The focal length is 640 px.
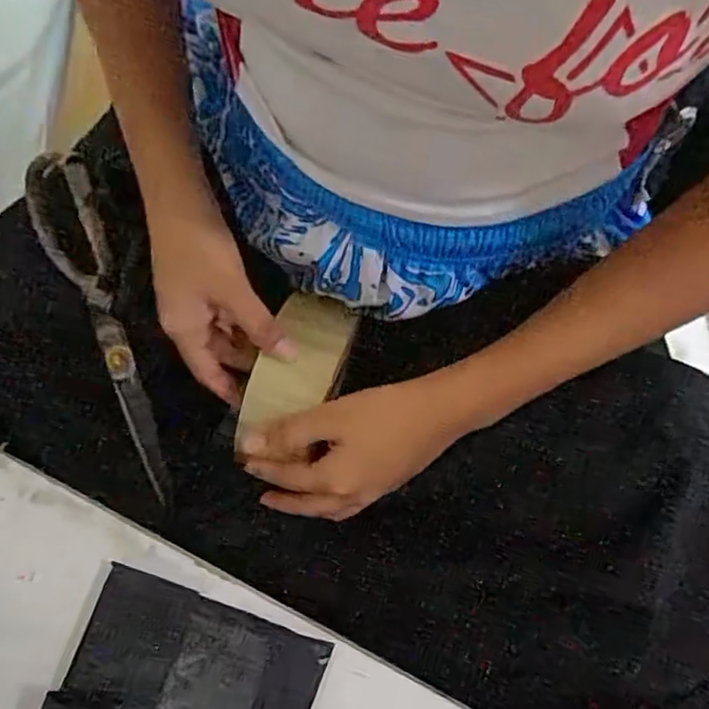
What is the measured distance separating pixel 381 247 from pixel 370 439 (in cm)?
11.3

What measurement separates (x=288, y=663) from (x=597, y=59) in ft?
1.002

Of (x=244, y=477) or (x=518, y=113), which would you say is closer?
(x=518, y=113)

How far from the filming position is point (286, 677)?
33.0cm

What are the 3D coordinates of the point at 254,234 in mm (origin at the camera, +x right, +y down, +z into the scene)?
(-65, -75, 433)

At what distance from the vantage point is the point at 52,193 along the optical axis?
1.410 feet

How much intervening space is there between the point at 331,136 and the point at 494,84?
141 millimetres

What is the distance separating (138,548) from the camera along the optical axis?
13.87 inches

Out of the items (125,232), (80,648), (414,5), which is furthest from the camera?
(125,232)

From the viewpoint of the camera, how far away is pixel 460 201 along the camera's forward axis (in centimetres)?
36.2

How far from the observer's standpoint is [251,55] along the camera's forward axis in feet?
1.208

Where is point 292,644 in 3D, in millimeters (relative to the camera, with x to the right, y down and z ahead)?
(-34, 160, 336)

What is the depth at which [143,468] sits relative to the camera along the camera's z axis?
1.524 ft

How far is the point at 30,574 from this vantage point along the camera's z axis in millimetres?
349

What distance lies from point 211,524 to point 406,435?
17.8 cm

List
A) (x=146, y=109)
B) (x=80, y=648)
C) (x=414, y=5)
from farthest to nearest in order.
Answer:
(x=146, y=109) > (x=80, y=648) > (x=414, y=5)

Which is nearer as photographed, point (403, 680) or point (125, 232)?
point (403, 680)

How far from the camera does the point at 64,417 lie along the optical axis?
17.93 inches

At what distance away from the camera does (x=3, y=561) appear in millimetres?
349

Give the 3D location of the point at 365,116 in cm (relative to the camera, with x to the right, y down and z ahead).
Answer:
(0.6, -12.3, 36.2)

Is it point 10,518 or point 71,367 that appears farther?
point 71,367
